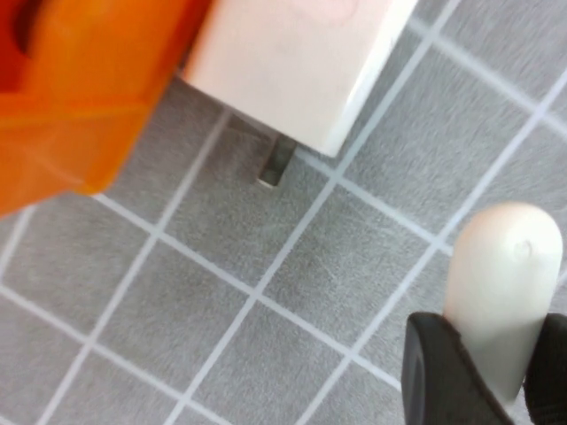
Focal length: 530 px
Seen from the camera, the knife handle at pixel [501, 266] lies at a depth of 10 cm.
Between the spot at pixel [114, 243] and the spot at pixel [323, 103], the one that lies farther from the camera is the spot at pixel [114, 243].
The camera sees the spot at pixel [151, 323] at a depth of 21 cm.
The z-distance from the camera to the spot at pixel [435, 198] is 19 cm.
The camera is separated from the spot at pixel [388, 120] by 18 cm.
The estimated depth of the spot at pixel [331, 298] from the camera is 20 cm.
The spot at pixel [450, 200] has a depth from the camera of 19 cm.
